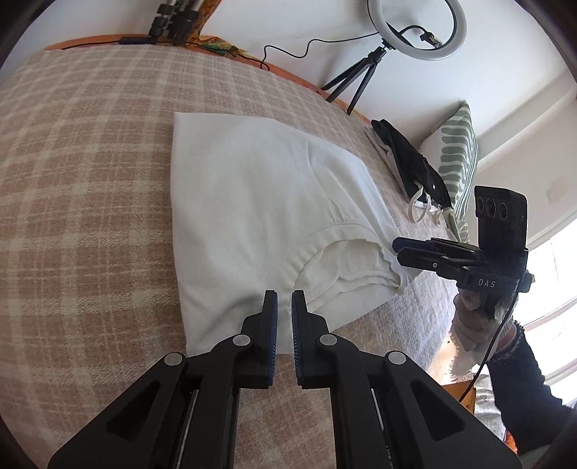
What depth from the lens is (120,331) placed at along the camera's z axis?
0.284 ft

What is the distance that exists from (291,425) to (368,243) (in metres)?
0.166

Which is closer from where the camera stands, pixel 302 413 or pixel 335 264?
pixel 302 413

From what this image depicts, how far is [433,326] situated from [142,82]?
0.521m

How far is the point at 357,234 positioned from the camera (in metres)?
0.190

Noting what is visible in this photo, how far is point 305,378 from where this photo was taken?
0.207ft

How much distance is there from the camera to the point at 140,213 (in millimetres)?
120

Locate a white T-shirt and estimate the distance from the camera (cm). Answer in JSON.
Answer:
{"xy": [252, 201], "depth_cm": 14.8}

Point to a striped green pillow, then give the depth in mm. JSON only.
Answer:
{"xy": [458, 154], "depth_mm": 656}

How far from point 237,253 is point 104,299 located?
8.5cm

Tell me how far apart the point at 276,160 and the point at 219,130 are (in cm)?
5.4

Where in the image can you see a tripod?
(376, 55)

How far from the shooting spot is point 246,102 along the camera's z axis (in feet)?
0.797

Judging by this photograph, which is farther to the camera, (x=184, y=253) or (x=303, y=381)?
(x=184, y=253)

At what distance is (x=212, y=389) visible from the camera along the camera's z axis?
0.050 m

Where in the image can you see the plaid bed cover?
[79, 188]

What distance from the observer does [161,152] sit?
146 mm

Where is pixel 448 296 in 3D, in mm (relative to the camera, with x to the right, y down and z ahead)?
(367, 129, 381)

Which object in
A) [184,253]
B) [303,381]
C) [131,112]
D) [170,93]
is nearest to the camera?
[303,381]

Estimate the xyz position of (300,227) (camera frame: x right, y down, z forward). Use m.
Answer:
(0.012, -0.008, 0.161)

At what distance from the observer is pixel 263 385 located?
63mm
